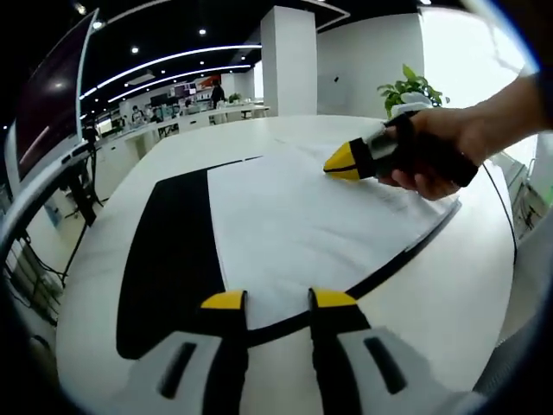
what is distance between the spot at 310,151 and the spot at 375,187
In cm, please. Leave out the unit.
16.2
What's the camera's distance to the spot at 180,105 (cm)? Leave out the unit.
371.4
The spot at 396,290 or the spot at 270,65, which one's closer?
spot at 396,290
